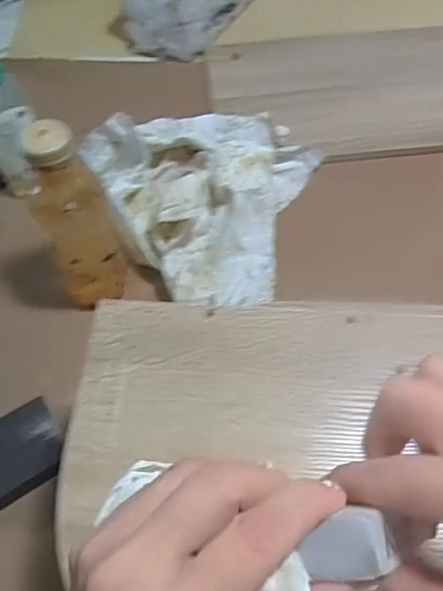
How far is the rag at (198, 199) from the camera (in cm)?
60.7
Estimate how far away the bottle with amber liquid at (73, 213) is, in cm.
51.2
